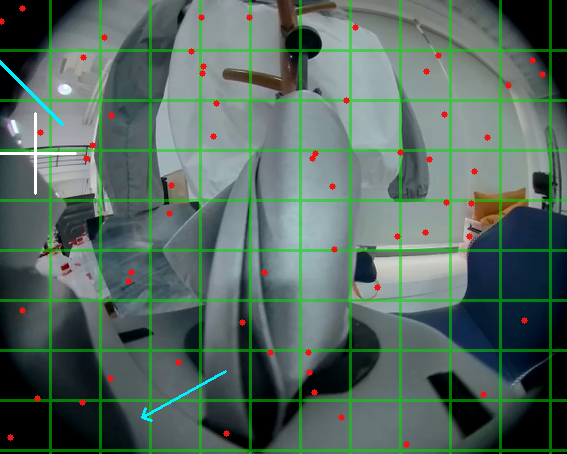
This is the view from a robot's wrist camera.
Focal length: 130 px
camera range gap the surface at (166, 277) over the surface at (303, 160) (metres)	0.374
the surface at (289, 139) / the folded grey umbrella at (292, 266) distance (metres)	0.067
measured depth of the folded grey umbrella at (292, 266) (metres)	0.064
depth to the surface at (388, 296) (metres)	0.549
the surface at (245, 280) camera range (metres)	0.064
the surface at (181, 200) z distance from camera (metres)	0.641
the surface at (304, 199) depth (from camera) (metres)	0.066
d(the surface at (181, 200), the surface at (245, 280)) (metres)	0.819
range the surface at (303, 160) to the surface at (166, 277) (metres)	0.675
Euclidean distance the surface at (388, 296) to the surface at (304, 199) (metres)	0.815
